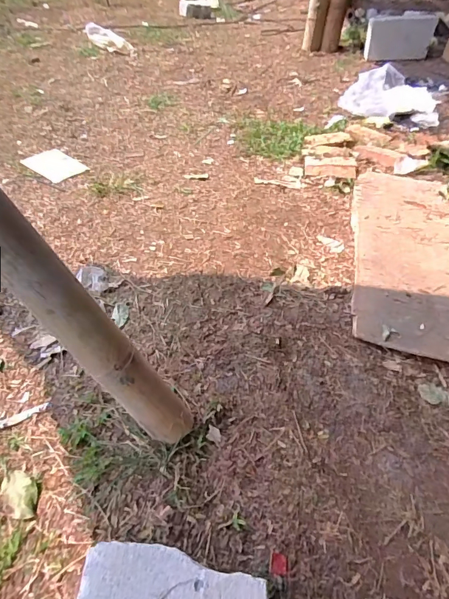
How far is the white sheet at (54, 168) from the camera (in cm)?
136.7
